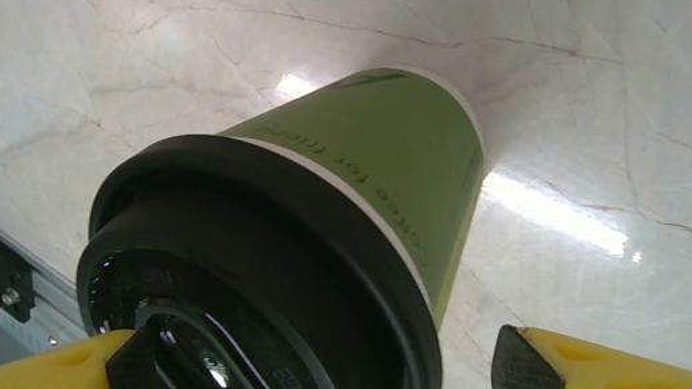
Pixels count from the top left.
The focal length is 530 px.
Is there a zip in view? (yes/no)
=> No
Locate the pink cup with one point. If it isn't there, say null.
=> null
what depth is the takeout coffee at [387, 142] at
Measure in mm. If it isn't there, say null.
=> 126 mm
